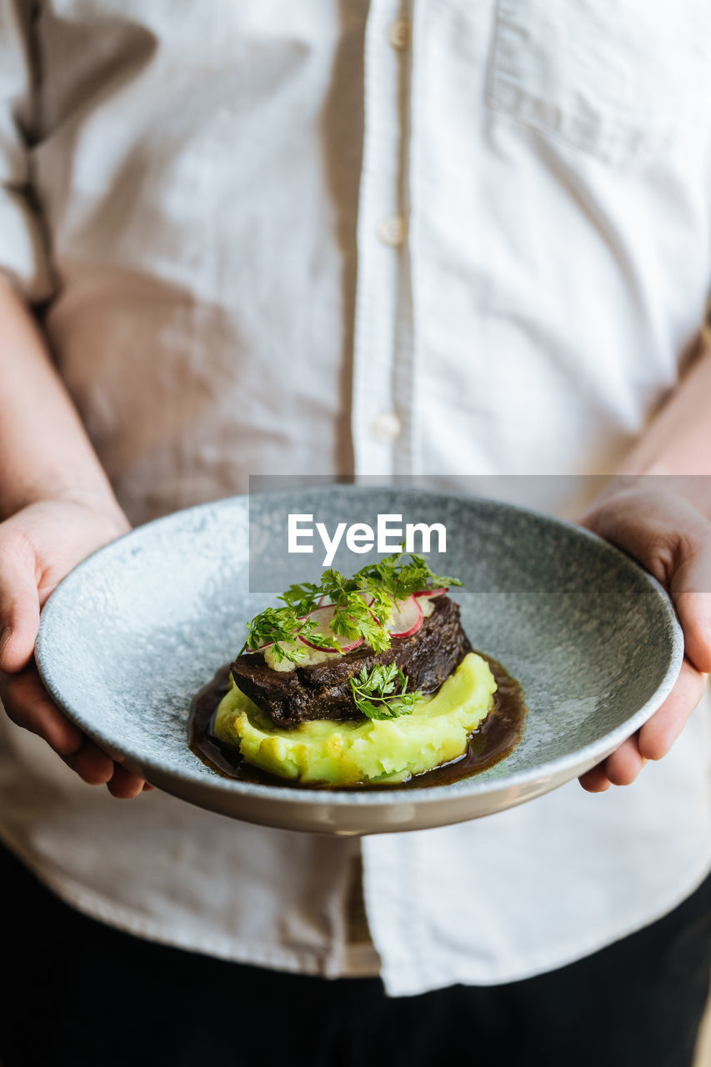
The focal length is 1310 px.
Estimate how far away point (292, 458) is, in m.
0.649
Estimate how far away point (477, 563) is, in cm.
61.8
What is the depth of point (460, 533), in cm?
61.9
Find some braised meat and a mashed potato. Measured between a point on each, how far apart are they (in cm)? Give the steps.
Braised meat: pixel (337, 673), depth ≈ 52.8 cm
Mashed potato: pixel (364, 735), depth ≈ 50.7 cm
Gap across the image ≈ 2.4 cm
Depth gap = 52.8 - 50.7 = 2.1 cm
Distance = √(gap across the image² + depth gap²) = √(2.4² + 2.1²) = 3.2 cm
